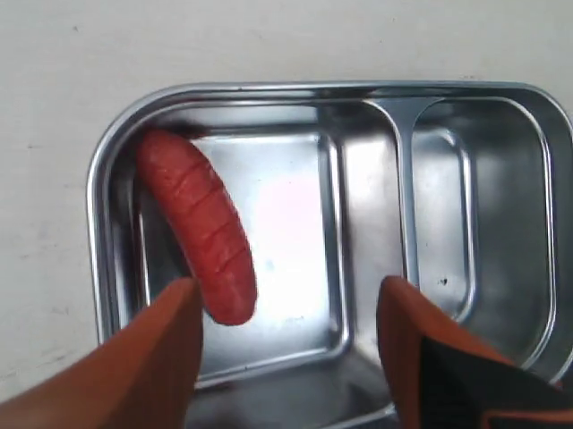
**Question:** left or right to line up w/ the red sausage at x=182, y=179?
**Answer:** left

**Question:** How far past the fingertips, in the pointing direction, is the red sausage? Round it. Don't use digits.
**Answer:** seven centimetres

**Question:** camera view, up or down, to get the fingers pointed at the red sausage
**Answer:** up

